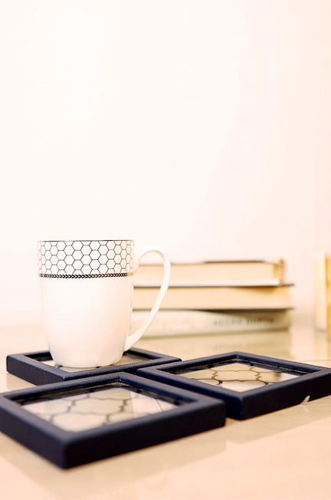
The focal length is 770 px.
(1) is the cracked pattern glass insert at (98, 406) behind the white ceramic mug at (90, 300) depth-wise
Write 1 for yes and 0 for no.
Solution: 0
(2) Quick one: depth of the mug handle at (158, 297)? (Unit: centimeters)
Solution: That's 63.4 centimeters.
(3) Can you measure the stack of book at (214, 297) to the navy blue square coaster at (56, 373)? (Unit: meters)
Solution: That's roughly 0.318 meters.
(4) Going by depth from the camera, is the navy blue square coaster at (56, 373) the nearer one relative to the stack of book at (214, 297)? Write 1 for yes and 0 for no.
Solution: 1
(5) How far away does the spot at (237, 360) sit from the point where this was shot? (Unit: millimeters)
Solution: I'd estimate 619 millimeters.
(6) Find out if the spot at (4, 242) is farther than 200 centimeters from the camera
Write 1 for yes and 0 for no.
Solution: 0
